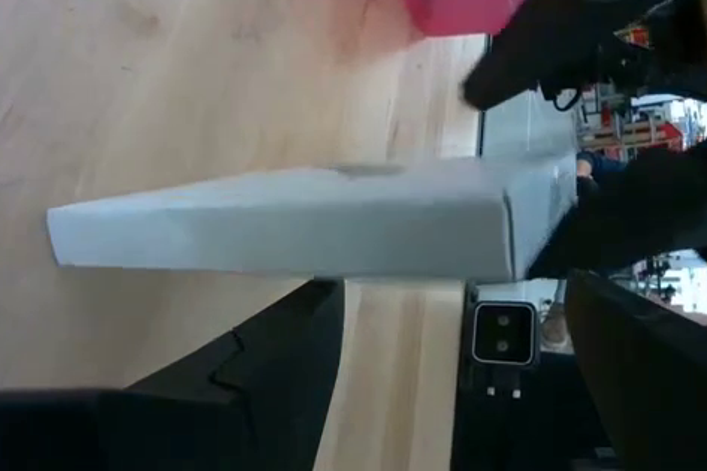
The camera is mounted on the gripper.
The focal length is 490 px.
State whether the box at pixel 305,217 appears left or right of the gripper. Use a full sentence.
Answer:
Relative to my fingers, the box at pixel 305,217 is on my left.
how much up/down does the arm need to go, in the gripper frame, to face the box at pixel 305,217 straight on
In cm, please. Use a full sentence.
Answer:
The up/down offset of the box at pixel 305,217 from the tool axis, in the gripper's frame, is 2.5cm up.
Estimate depth: the box at pixel 305,217. In cm, please. Use a full sentence.
Answer:
From the lens, the box at pixel 305,217 is about 8.4cm away.
